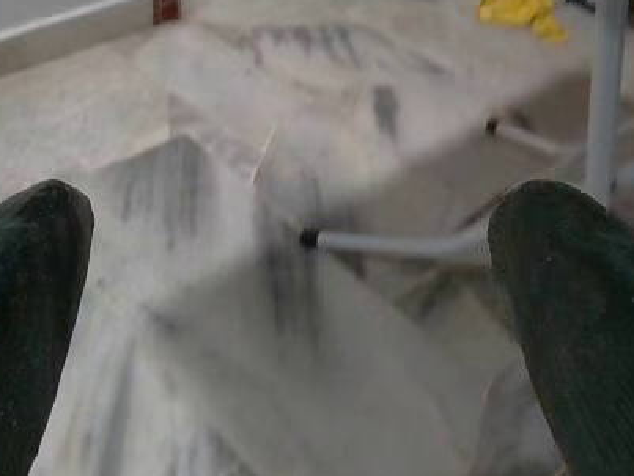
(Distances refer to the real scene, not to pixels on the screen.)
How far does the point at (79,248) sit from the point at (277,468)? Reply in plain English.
About 79.2 centimetres apart.
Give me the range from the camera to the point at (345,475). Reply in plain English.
I'd estimate 84.2 centimetres.
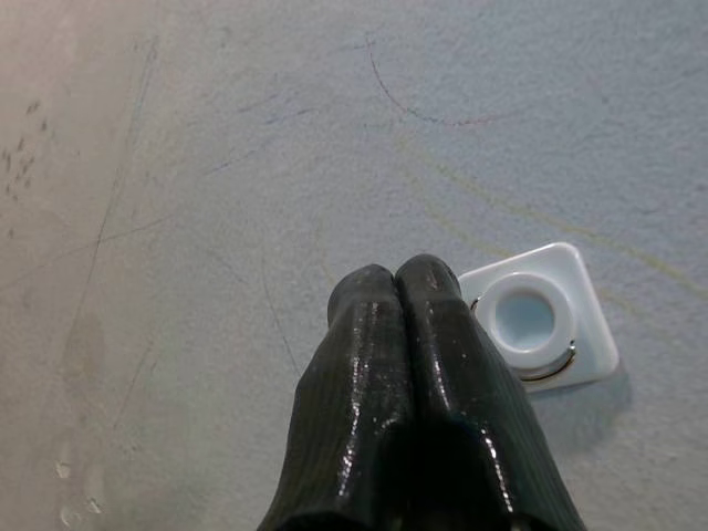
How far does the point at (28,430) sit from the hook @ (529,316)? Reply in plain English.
About 33.5 centimetres apart.
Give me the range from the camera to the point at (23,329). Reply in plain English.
I'd estimate 33.5 centimetres.
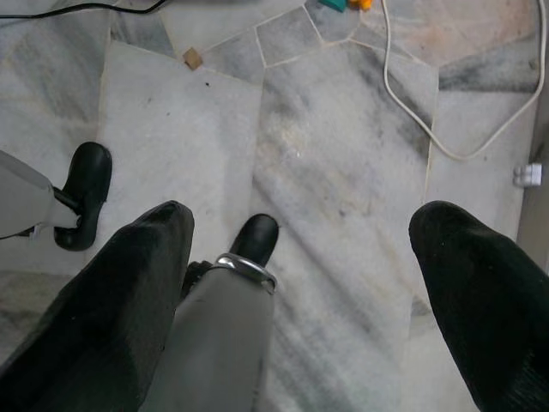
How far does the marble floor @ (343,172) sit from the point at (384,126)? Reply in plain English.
About 11.2 centimetres apart.
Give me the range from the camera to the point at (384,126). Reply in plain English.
I'd estimate 63.5 centimetres.
